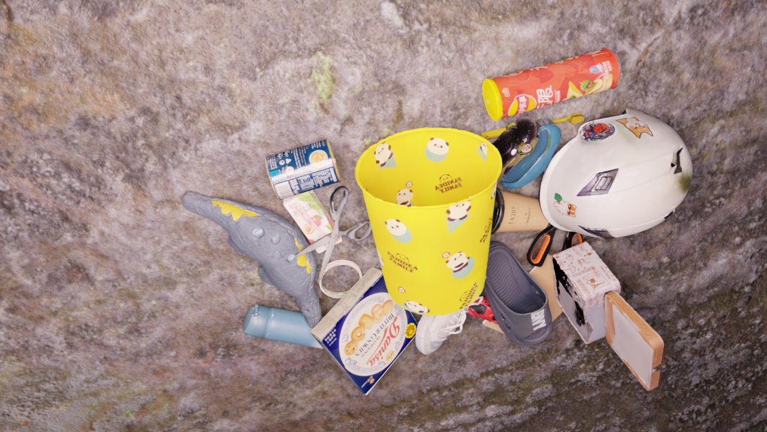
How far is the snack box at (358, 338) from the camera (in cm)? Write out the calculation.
Opposite edges: (382, 273), (316, 339)
Actual size parallel to the image plane: about 18.5 cm
Size in the image = sqrt((382 - 316)^2 + (339 - 273)^2) = 93 px
Focal length: about 550 px
Distance from the camera = focal length * actual size / size in the image = 550 * 18.5 / 93 = 109.4 cm
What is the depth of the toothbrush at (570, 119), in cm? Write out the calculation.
Opposite edges: (483, 137), (584, 116)
Actual size parallel to the image plane: about 18.3 cm
Size in the image = sqrt((584 - 483)^2 + (137 - 116)^2) = 103 px
Distance from the camera = focal length * actual size / size in the image = 550 * 18.3 / 103 = 97.7 cm
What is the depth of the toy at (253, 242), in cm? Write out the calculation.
Opposite edges: (186, 191), (320, 319)
Actual size parallel to the image plane: about 32.9 cm
Size in the image = sqrt((320 - 186)^2 + (319 - 191)^2) = 185 px
Distance from the camera = focal length * actual size / size in the image = 550 * 32.9 / 185 = 97.8 cm
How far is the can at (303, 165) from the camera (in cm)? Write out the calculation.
Opposite edges: (269, 180), (335, 159)
Actual size parallel to the image plane: about 11.4 cm
Size in the image = sqrt((335 - 269)^2 + (180 - 159)^2) = 69 px
Distance from the camera = focal length * actual size / size in the image = 550 * 11.4 / 69 = 90.9 cm
